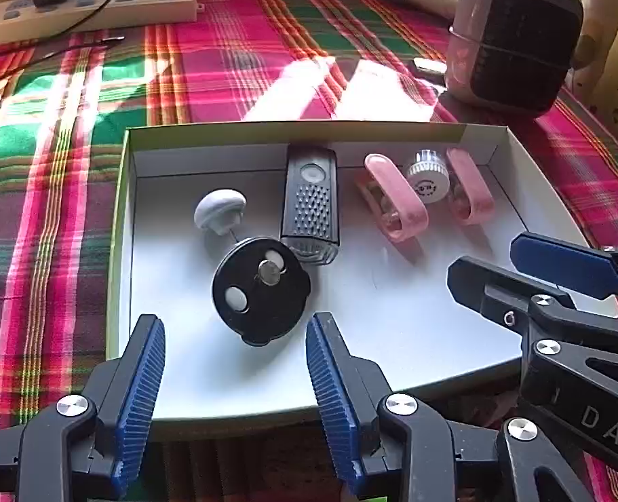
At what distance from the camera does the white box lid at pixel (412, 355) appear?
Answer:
18.3cm
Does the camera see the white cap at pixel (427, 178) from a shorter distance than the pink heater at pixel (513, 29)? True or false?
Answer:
true
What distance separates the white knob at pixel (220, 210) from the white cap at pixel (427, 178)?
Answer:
11.6cm
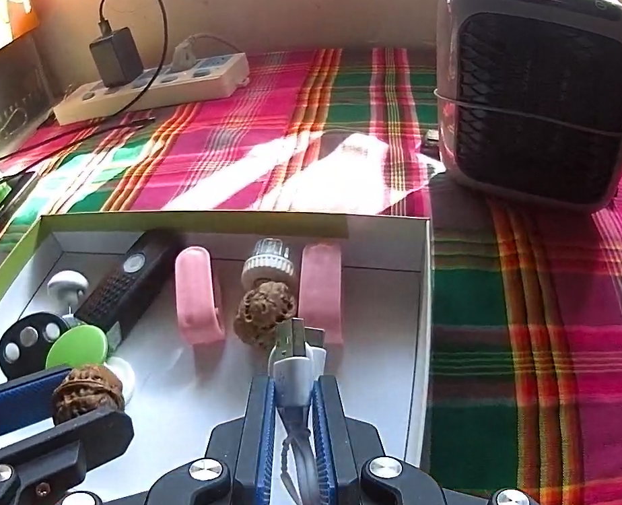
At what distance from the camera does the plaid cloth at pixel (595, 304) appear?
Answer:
17.5cm
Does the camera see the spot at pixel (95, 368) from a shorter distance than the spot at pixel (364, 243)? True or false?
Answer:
true
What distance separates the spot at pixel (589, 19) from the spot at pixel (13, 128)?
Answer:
66.3cm
